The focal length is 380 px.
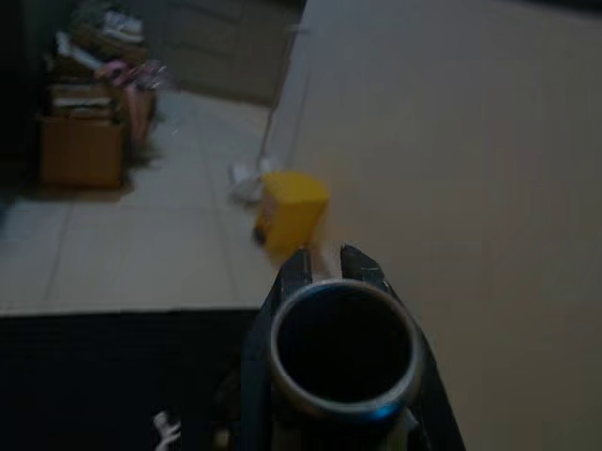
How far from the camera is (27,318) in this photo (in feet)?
3.259
